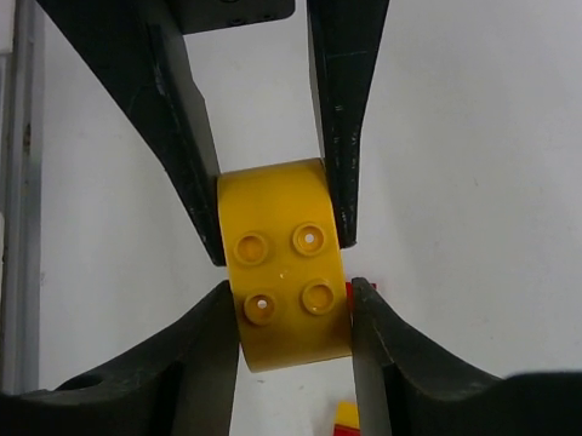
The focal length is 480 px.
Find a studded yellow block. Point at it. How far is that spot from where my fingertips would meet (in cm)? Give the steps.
Where the fingertips would meet: at (297, 290), depth ≈ 14.9 cm
Studded yellow block: at (283, 256), depth ≈ 13.5 cm
Ahead = object depth - fingertip depth = 13.5 - 14.9 = -1.4 cm
Right of the fingertips ≈ -0.3 cm
Down from the fingertips ≈ -1.2 cm
Distance = sqrt(ahead^2 + right^2 + down^2) = sqrt((-1.4)^2 + (-0.3)^2 + (-1.2)^2) = 1.9 cm
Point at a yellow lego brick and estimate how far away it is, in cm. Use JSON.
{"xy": [348, 418], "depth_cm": 35.6}
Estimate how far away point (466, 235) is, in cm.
45.2
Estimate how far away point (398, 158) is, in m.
0.486
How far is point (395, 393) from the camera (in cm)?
6.9
